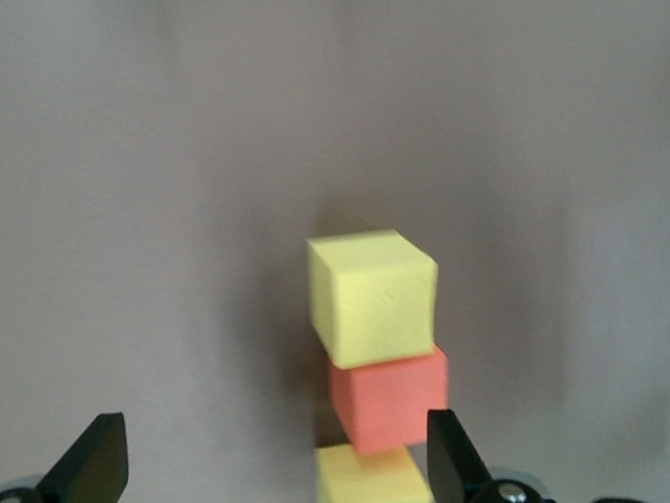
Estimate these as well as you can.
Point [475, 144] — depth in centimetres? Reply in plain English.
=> About 34.5 centimeters.
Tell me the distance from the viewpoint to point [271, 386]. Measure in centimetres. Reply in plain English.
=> That's 35.8 centimeters.
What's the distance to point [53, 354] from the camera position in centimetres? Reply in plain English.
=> Approximately 30.7 centimeters.
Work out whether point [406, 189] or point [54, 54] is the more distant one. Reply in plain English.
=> That's point [406, 189].
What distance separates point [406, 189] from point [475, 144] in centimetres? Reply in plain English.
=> ~5.6 centimeters
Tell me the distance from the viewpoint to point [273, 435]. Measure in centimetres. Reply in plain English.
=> It's roughly 37.1 centimeters from the lens.
